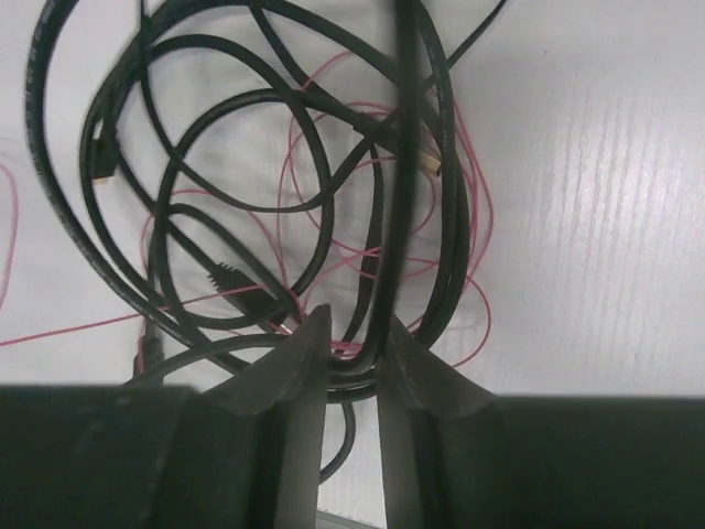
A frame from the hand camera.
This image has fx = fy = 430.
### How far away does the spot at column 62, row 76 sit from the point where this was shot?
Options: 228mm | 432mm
228mm

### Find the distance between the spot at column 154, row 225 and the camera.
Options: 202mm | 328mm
202mm

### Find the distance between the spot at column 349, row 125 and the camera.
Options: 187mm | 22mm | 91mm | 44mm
187mm

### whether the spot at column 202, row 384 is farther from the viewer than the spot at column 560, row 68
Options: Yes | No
Yes

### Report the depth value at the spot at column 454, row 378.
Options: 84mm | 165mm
84mm

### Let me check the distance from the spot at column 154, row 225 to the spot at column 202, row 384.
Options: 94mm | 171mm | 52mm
94mm

